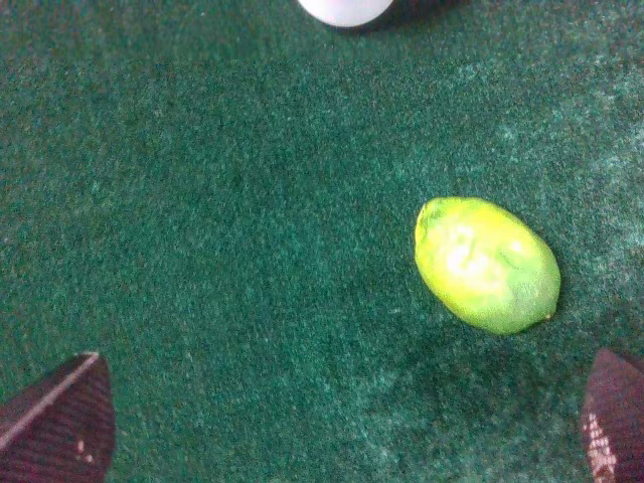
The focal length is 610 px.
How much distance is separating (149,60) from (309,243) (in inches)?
5.98

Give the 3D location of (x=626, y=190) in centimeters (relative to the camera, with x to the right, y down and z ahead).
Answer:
(18.3, -2.9, 37.1)

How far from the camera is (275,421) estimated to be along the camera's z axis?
1.209 feet

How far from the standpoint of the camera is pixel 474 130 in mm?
376

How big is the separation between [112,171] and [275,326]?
0.457 ft

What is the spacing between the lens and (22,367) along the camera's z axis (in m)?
0.375

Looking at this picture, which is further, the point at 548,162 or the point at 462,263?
the point at 548,162

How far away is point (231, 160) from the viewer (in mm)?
379

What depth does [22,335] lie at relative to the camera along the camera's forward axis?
1.235ft

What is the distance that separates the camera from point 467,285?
31.4cm

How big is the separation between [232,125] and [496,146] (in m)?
0.163

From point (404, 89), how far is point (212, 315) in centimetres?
18.2

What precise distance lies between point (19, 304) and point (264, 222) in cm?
15.7

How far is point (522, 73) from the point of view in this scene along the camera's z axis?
1.240 ft

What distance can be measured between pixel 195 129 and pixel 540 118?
0.695 feet

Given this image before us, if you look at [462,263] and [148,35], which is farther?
[148,35]

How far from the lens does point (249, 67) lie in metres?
0.383

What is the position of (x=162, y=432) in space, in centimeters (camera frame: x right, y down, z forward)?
(-9.6, 11.6, 37.0)

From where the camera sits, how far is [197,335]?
373mm

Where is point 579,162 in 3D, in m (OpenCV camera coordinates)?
(0.155, -0.046, 0.373)
